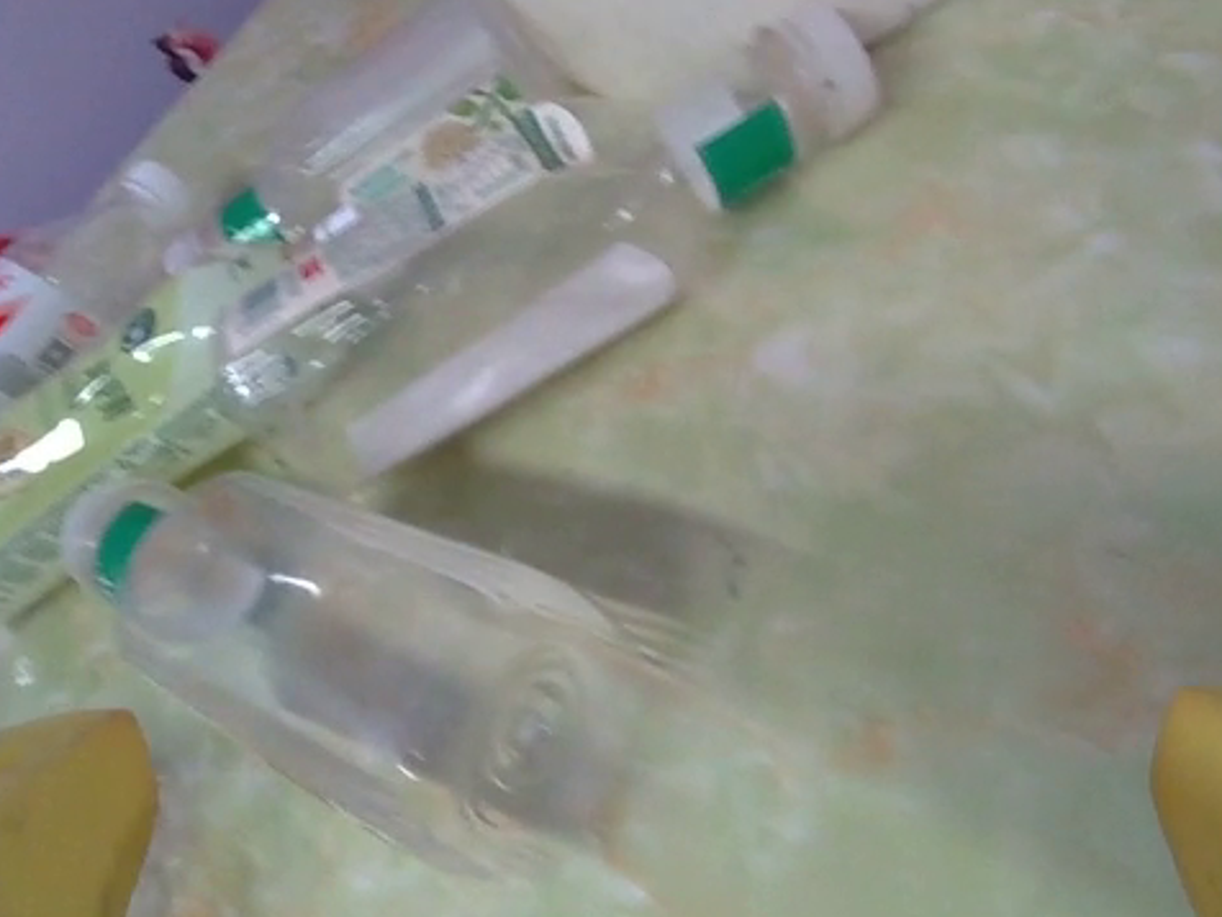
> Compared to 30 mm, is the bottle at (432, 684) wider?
yes
